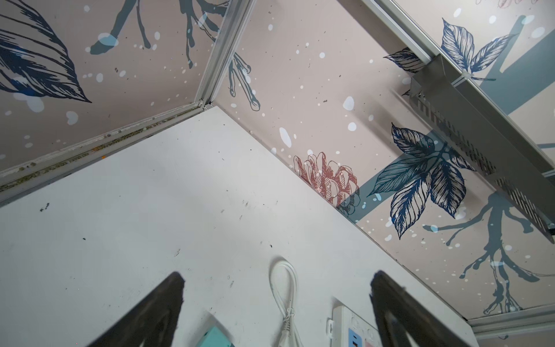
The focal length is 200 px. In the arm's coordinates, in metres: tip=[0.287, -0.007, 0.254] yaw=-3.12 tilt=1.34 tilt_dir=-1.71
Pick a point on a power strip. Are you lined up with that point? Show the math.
Power strip: pixel (349, 331)
Spot straight below the gripper: below the image
Gap right in the image ≈ 0.308 m
Gap up in the image ≈ 0.036 m
Image right, in the arm's axes = (cos(yaw), sin(yaw)) = (cos(-3.12), sin(-3.12)) = (-1.000, -0.022)
Image up, in the arm's axes = (-sin(yaw), cos(yaw)) = (0.022, -1.000)
Move = gap right × image right + gap up × image up = 0.308 × (-1.000, -0.022) + 0.036 × (0.022, -1.000) = (-0.307, -0.043) m
New position = tip + move = (0.287, -0.007) + (-0.307, -0.043) = (-0.020, -0.050) m
Length of the move = √((-0.307)² + (-0.043)²) = 0.310 m
Lined up (within 0.02 m)? 0.310 ≥ 0.02, so no
